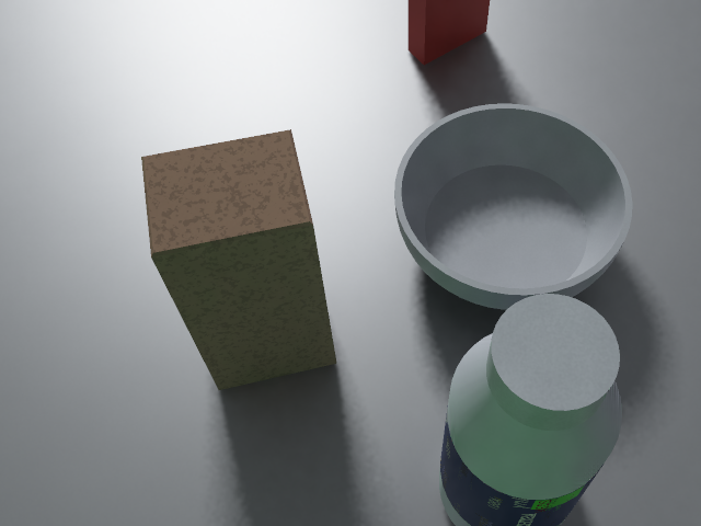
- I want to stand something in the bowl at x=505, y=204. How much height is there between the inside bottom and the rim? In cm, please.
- 2.5 centimetres
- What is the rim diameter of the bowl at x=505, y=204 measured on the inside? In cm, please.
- 8.5 centimetres
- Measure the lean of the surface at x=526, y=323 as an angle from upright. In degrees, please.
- 90 deg
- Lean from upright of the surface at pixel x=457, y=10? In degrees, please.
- 0 deg
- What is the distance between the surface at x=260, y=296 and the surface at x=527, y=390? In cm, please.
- 9.9 centimetres
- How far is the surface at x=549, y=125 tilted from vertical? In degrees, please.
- 4 deg
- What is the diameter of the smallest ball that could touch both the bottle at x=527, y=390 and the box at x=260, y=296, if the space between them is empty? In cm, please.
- 5.2 centimetres
